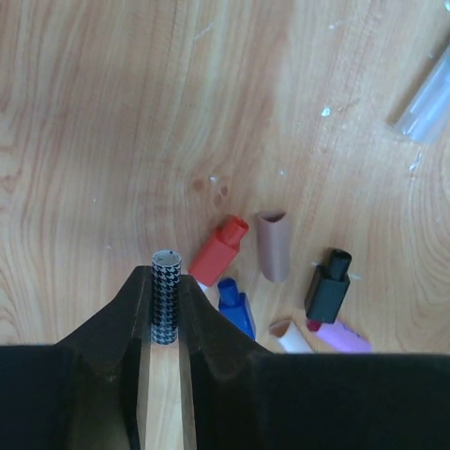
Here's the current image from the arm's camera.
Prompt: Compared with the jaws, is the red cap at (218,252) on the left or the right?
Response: Right

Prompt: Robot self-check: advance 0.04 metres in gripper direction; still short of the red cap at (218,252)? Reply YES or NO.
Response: NO

